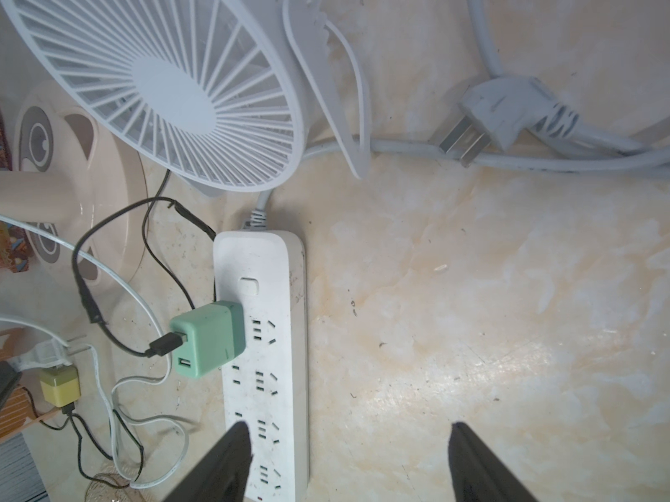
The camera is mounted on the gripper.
the depth at the held plug located at (x=47, y=350)? Report lengths in inches. Round it. Tell me briefly.
Answer:
Depth: 17 inches.
Any idea how far the held plug located at (x=47, y=350) is from the spot at (x=379, y=378)? Report lengths in inches. Round it. Tell me briefly.
Answer:
19 inches or so.
Between the spot at (x=557, y=102) and the spot at (x=179, y=310), which is further from where the shot was taken? Tell me briefly.
Answer:
The more distant is the spot at (x=179, y=310).
Give the 3D distance separating the spot at (x=640, y=350) and the spot at (x=67, y=293). Report lengths in inches. Round it. Tell me briefly.
Answer:
It's about 22 inches.
Now find how far the spot at (x=557, y=102) is from the spot at (x=179, y=310). Report lengths in inches. Round it. Tell me briefly.
Answer:
Around 13 inches, point to point.
What's the camera depth reading for the spot at (x=298, y=111)? Report lengths in inches. Round it. Tell me briefly.
Answer:
Maybe 5 inches.
